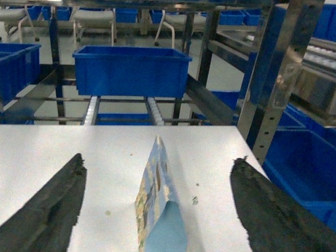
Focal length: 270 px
which direction should the robot hand go, and how much, to face the bag at x=159, y=213 straight on
Measure in centimeters.
1.8 cm right and 20.7 cm down
Please tell me the depth of the bag at x=159, y=213 as seen from the camera. Measure in centimeters.
32.3 cm
